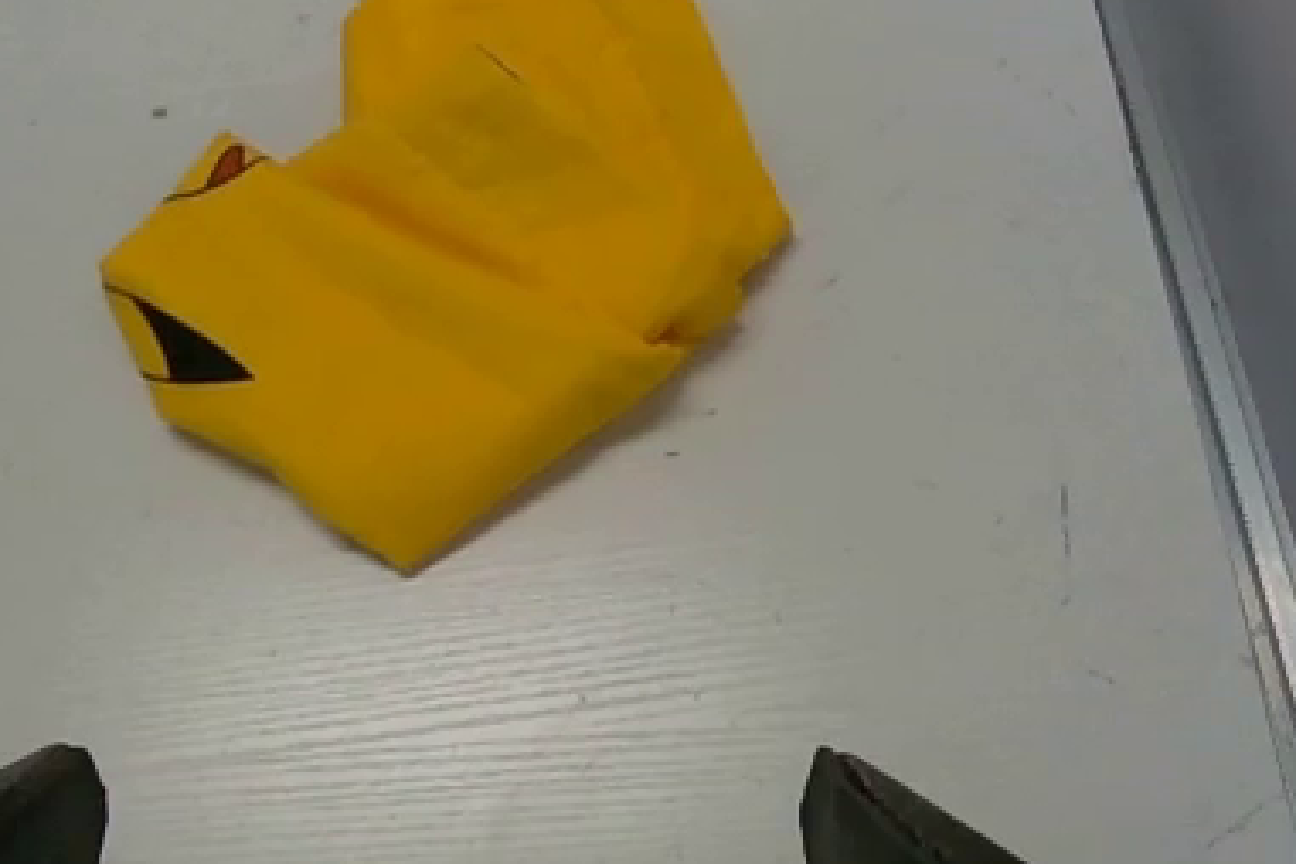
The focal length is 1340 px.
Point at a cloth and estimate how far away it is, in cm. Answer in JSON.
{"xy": [403, 311], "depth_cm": 49.5}
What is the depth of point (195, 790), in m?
0.483
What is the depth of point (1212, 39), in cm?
51.3
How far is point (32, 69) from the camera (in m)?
0.571
